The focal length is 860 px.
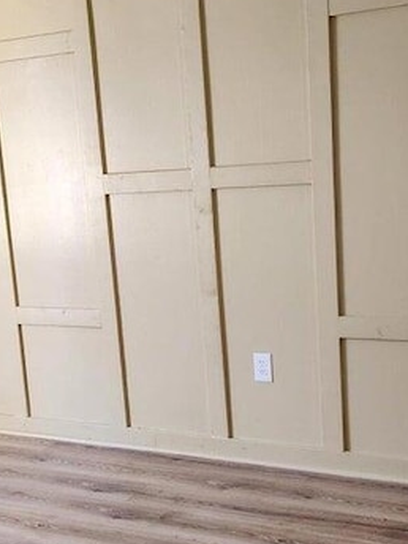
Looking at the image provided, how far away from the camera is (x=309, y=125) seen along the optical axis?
10.9 feet

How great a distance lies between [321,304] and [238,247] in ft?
1.38

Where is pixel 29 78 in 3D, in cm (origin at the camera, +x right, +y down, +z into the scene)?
(-79, -86, 389)

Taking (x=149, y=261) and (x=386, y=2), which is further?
(x=149, y=261)

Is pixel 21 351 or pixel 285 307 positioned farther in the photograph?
pixel 21 351

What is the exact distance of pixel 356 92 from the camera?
3247 mm

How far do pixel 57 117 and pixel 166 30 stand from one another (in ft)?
2.15

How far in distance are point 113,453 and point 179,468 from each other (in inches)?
16.2

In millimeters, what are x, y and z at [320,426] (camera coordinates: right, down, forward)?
(471, 632, 3508)

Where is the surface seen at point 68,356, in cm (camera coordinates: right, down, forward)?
(-65, 40, 405)

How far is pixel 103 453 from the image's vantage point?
3945mm

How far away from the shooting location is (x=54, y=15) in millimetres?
3761

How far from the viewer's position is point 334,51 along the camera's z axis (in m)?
3.26

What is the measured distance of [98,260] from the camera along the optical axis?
385 cm

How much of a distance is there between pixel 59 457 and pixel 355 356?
4.81 feet

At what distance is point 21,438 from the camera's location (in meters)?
4.23

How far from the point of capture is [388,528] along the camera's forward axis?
301 centimetres

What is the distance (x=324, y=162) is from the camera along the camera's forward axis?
10.9ft

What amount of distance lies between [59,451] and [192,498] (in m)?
0.91

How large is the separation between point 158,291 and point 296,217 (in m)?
0.71
